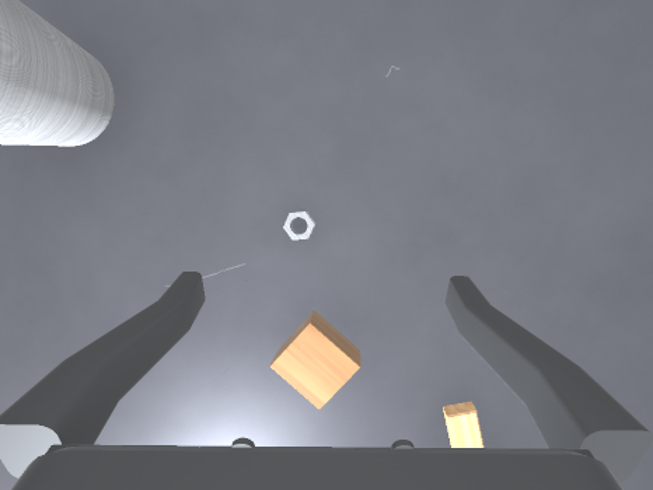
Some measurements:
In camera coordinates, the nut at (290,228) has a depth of 21.0 cm.
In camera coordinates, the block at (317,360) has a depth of 20.4 cm.
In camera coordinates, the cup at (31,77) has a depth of 15.4 cm.
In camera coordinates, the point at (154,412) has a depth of 24.1 cm.
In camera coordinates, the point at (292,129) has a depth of 21.0 cm.
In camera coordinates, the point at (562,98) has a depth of 19.7 cm.
